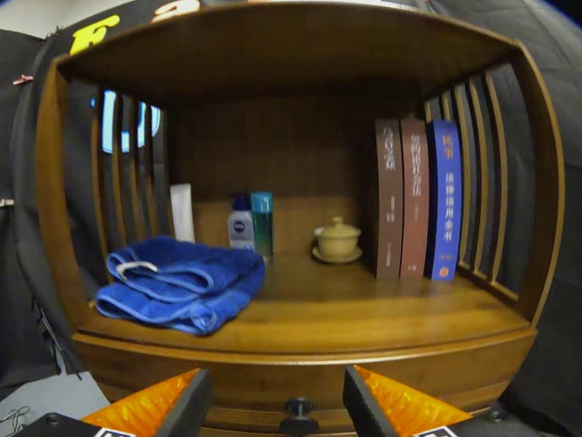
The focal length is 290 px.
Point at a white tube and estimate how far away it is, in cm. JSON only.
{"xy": [183, 212], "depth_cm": 49.2}
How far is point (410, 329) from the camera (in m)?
0.256
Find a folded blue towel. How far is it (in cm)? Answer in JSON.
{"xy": [181, 282], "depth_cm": 30.2}
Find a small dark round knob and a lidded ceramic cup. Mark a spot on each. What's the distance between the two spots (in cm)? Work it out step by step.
Small dark round knob: pixel (298, 409), depth ≈ 23.5 cm
Lidded ceramic cup: pixel (337, 239), depth ≈ 46.1 cm
Gap in the image plane ≈ 21.4 cm
Depth gap = 46.1 - 23.5 = 22.6 cm
Total distance = √(gap in the image plane² + depth gap²) = √(21.4² + 22.6²) = 31.1 cm
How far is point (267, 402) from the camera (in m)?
0.246
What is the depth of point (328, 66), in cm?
32.5
